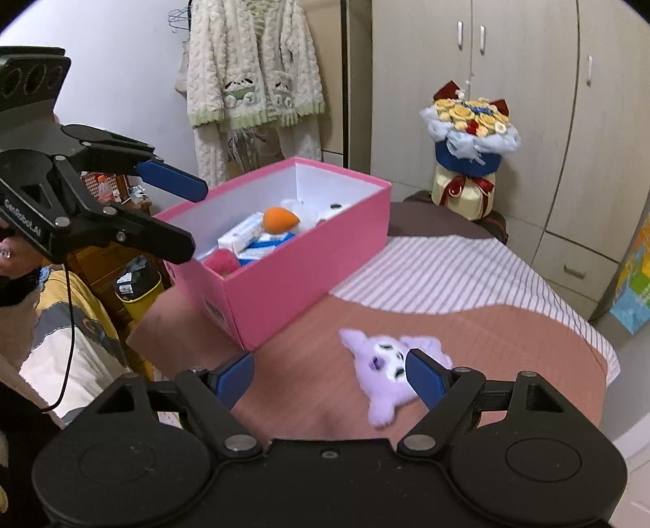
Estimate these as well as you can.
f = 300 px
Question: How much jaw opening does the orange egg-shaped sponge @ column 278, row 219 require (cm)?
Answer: 5.2

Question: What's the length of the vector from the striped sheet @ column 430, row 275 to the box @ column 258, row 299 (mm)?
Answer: 255

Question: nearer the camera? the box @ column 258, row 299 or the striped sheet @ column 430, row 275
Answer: box

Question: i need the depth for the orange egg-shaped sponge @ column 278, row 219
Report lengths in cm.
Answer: 43.3

